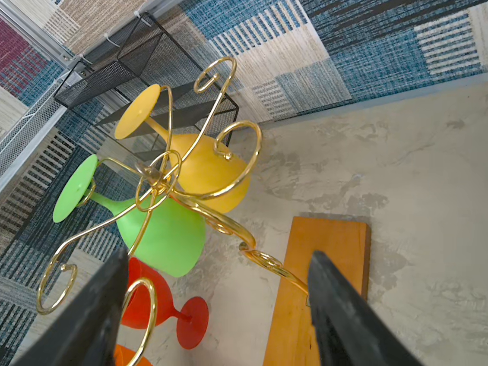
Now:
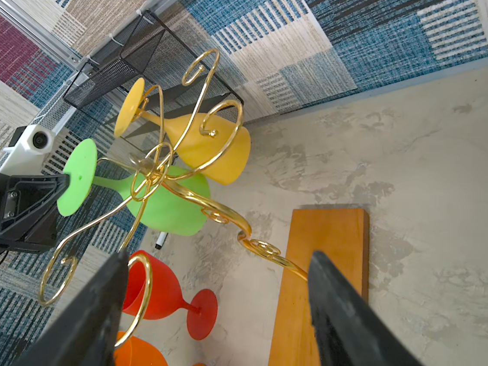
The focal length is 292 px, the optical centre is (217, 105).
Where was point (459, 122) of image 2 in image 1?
[452, 137]
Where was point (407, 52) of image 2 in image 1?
[402, 66]
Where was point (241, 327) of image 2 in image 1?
[233, 337]
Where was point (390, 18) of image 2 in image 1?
[387, 32]
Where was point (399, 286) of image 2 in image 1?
[392, 299]
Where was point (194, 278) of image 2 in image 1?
[185, 285]
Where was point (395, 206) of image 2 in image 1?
[389, 218]
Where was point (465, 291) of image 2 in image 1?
[457, 305]
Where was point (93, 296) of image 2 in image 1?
on the gripper
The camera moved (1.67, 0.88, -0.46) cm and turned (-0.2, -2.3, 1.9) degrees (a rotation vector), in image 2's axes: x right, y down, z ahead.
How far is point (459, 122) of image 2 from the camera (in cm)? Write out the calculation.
Same point in image 1: (452, 137)
Lens distortion: small
With the camera's turn undone = (452, 137) rotated by (0.2, 2.3, -1.9) degrees = (473, 129)
Parallax in x = 473 - 459 = 14 px
Pixels from centre = 473 - 217 = 256 px
Depth = (focal length * move right - pixels from centre * move ahead) / parallax = (292 * 1.67 - 256 * (-0.46)) / 14 = (487.64 - (-117.76)) / 14 = 605.4 / 14 = 43.2 cm
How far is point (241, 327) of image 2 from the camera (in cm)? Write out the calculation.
Same point in image 1: (233, 337)
Lens distortion: small, but non-square pixels can throw off triangulation
Depth by eye ≈ 46.8 cm
